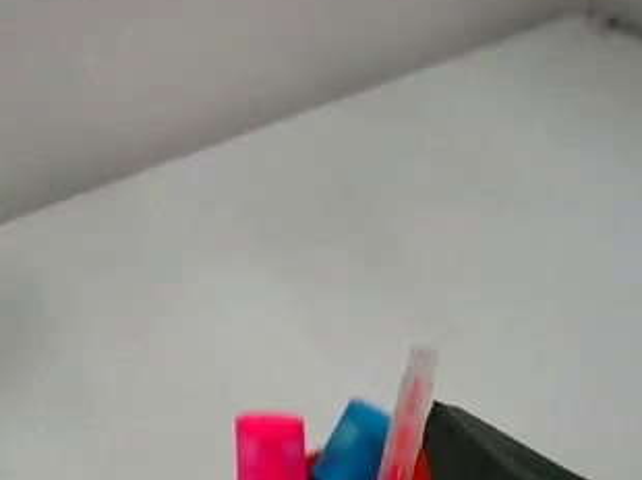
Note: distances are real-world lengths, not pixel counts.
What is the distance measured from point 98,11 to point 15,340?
308 mm

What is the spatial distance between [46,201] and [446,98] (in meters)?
0.38

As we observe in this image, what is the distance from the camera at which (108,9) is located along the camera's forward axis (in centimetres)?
71.7

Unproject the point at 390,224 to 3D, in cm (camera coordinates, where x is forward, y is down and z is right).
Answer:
(59.9, -1.0, 4.8)

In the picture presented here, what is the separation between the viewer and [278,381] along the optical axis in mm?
483

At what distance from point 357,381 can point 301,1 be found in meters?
0.43

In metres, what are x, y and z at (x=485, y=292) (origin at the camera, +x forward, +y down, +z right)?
(0.516, 0.033, 0.099)

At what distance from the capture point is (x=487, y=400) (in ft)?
1.45

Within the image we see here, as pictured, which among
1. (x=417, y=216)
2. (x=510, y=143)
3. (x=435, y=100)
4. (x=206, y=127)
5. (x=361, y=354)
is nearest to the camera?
(x=361, y=354)

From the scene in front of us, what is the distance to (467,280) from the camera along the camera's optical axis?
529mm

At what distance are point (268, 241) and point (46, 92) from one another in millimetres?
273

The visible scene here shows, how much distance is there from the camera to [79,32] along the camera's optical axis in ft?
2.35

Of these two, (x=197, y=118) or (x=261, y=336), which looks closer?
(x=261, y=336)

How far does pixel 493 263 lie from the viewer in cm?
53.8

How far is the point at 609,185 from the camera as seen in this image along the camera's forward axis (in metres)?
0.58

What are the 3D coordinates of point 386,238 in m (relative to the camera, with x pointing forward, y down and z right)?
(0.584, 0.000, 0.044)

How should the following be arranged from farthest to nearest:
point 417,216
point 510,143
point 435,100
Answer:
point 435,100 → point 510,143 → point 417,216

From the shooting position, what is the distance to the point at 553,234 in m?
0.55

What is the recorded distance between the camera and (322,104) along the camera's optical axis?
82.2 centimetres

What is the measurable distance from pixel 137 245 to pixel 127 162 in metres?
0.16

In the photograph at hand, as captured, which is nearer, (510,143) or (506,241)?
(506,241)

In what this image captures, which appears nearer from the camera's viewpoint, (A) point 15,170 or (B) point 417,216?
(B) point 417,216

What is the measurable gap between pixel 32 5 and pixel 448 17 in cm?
38.9
